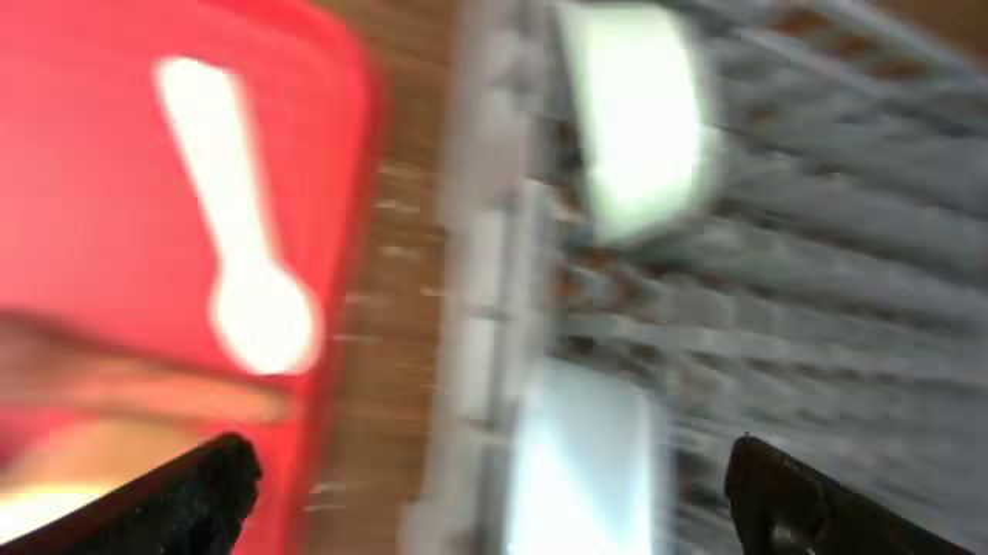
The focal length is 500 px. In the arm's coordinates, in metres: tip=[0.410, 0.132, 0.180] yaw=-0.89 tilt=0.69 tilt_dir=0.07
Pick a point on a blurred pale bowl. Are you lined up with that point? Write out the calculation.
Blurred pale bowl: at (582, 447)
Spot straight below the gripper: (337, 380)
Gap right in the image ≈ 0.072 m
Gap up in the image ≈ -0.018 m
Image right, in the arm's axes = (cos(yaw), sin(yaw)) = (cos(-0.89), sin(-0.89)) = (0.629, -0.777)
Image up, in the arm's axes = (-sin(yaw), cos(yaw)) = (0.777, 0.629)
Move = gap right × image right + gap up × image up = 0.072 × (0.629, -0.777) + (-0.018) × (0.777, 0.629) = (0.031, -0.067) m
New position = tip + move = (0.410, 0.132) + (0.031, -0.067) = (0.441, 0.065) m
Distance to move = √(0.031² + (-0.067)²) = 0.074 m
Lined up (within 0.02 m)? 0.074 ≥ 0.02, so no
